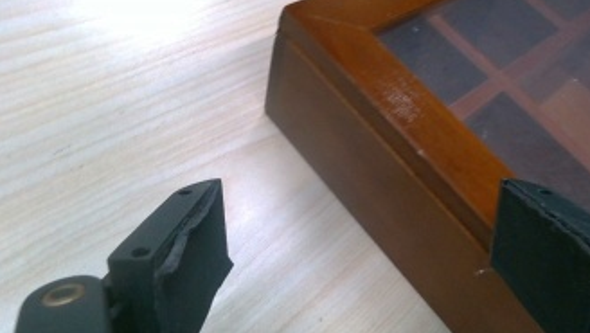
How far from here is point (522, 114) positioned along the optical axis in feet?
0.51

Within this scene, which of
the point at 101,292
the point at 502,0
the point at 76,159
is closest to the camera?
the point at 101,292

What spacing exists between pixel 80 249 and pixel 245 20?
0.470 feet

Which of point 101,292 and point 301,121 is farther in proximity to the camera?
point 301,121

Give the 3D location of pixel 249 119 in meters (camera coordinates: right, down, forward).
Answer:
(-0.021, -0.022, 0.188)

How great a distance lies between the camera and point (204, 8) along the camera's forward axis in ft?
0.72

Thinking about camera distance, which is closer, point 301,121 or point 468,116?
point 468,116

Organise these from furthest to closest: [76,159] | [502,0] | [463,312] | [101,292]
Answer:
1. [502,0]
2. [76,159]
3. [463,312]
4. [101,292]

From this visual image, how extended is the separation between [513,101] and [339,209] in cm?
8.7

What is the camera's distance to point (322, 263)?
0.16 meters

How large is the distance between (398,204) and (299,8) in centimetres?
8.3

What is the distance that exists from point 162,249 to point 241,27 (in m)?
0.18

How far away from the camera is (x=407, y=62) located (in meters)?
0.16

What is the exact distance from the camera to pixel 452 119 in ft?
0.44

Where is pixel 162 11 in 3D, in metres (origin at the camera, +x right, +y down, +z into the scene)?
(-0.069, -0.082, 0.214)

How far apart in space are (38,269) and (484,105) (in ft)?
0.58

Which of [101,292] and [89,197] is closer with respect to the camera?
[101,292]

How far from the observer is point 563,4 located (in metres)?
0.20

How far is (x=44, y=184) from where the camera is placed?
0.517ft

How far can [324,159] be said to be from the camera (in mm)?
169

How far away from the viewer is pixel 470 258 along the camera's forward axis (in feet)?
0.38

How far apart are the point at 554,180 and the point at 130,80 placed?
186 millimetres

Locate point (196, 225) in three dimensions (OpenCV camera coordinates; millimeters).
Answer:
(-19, 12, 77)
